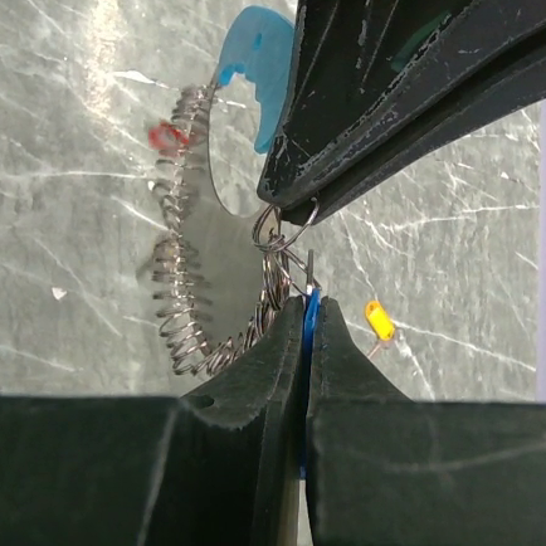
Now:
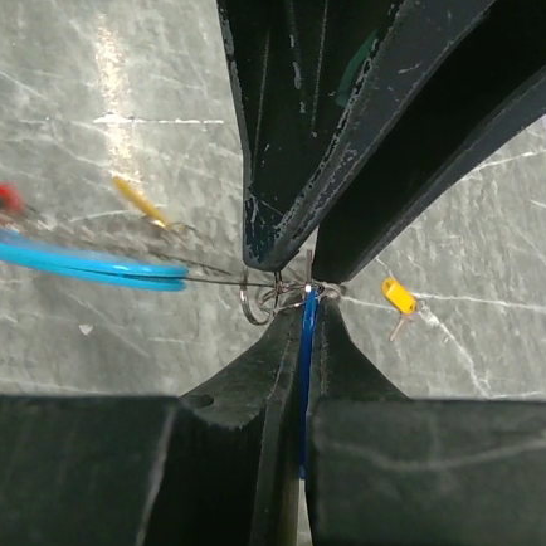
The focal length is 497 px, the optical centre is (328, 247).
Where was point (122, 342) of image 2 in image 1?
[95, 315]
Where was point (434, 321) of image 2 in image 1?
[407, 352]
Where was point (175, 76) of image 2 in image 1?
[208, 48]
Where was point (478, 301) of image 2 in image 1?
[451, 340]
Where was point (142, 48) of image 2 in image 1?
[180, 11]
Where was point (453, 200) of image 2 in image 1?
[447, 237]
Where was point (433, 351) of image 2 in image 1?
[401, 382]
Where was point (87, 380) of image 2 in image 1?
[48, 349]
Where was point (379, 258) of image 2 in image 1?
[368, 279]
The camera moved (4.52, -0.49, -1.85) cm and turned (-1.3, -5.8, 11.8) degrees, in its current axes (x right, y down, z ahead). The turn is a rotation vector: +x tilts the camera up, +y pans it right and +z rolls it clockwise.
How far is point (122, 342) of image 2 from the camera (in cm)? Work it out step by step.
In image 1: (95, 315)
Lens distortion: small
With the camera's turn undone = (95, 315) rotated by (1.3, 5.8, -11.8) degrees = (171, 340)
Parallax in x = 171 - 122 = 49 px
Pixels from centre = 171 - 328 = -157 px
Depth = (focal length * move right - pixels from centre * move ahead) / parallax = (497 * 4.52 - (-157) * (-1.85)) / 49 = (2246.44 - 290.45) / 49 = 1955.99 / 49 = 39.9 cm
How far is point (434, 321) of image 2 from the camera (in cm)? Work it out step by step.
In image 1: (407, 352)
Lens distortion: small
With the camera's turn undone = (407, 352) rotated by (1.3, 5.8, -11.8) degrees = (478, 319)
Parallax in x = 478 - 434 = 44 px
Pixels from centre = 478 - 328 = 150 px
Depth = (focal length * move right - pixels from centre * move ahead) / parallax = (497 * 4.52 - 150 * (-1.85)) / 44 = (2246.44 - (-277.5)) / 44 = 2523.94 / 44 = 57.4 cm
